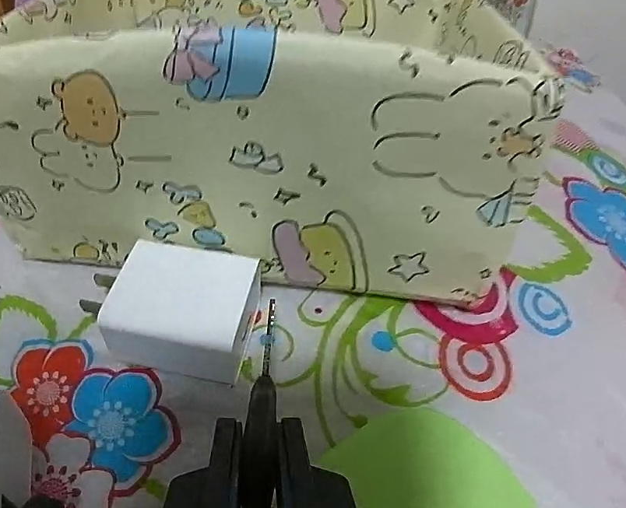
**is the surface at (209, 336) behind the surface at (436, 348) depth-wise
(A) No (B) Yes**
(A)

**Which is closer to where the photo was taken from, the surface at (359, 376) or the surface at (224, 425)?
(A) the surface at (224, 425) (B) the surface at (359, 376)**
(A)

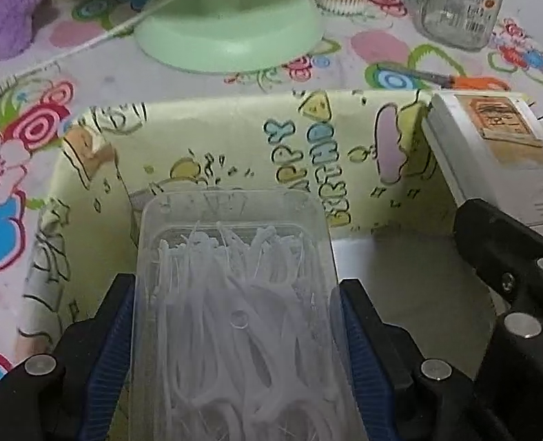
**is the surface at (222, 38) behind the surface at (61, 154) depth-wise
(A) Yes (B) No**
(A)

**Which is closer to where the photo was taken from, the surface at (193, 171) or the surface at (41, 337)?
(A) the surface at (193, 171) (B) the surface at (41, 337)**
(B)

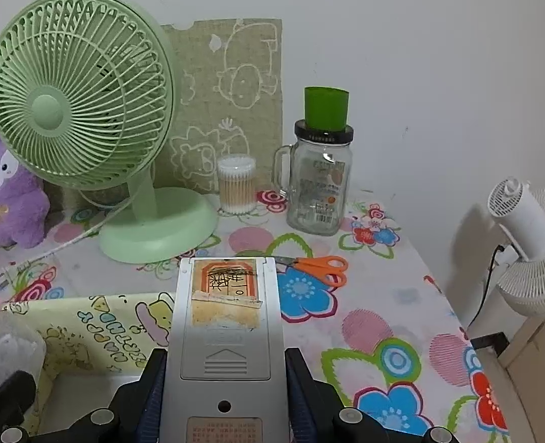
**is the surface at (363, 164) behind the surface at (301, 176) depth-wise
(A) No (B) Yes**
(B)

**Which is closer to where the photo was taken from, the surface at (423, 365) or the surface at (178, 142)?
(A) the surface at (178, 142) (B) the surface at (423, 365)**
(B)

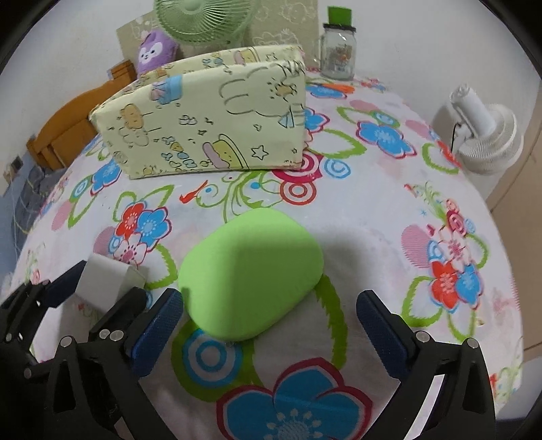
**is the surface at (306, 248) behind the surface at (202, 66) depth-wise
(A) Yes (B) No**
(B)

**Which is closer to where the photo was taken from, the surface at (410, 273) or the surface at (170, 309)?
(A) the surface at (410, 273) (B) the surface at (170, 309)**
(B)

